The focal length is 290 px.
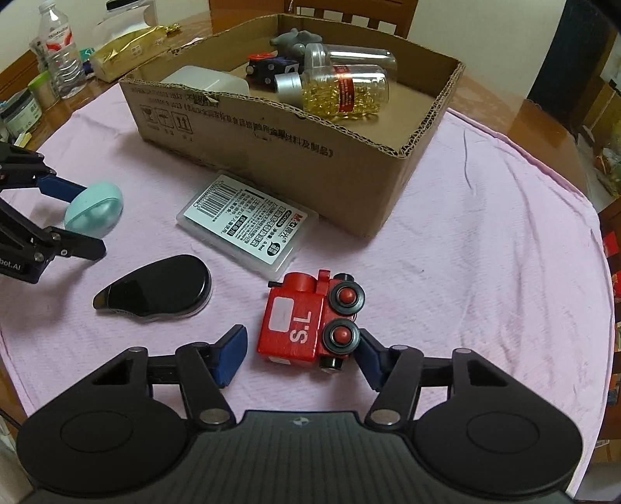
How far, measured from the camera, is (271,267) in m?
0.172

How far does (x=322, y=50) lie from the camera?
216 mm

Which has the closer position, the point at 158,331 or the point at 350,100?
the point at 158,331

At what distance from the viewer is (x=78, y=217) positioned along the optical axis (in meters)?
0.172

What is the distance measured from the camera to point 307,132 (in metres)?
0.138

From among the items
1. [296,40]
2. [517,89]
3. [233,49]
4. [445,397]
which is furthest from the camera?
[517,89]

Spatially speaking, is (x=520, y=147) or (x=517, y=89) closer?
(x=520, y=147)

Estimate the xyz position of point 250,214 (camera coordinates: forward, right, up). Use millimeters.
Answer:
(189, -33, 35)

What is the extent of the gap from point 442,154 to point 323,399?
0.240 metres

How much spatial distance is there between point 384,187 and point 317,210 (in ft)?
0.191

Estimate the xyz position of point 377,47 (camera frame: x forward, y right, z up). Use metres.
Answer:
(0.263, 0.091, 0.262)

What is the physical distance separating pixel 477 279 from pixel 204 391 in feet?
0.621

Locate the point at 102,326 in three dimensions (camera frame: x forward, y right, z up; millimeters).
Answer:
(159, -135, -41)

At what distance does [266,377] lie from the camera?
15.1 centimetres

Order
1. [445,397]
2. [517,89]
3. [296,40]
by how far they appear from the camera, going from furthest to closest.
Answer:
[517,89]
[296,40]
[445,397]

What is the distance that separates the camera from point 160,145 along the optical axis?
0.238 meters

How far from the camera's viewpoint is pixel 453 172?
0.229 metres

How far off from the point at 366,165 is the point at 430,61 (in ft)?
0.796

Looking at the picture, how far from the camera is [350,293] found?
140 mm

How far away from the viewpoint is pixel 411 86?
28.2 centimetres

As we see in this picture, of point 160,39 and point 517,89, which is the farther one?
point 517,89

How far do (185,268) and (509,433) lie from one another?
174mm

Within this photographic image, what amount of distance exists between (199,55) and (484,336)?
363 mm
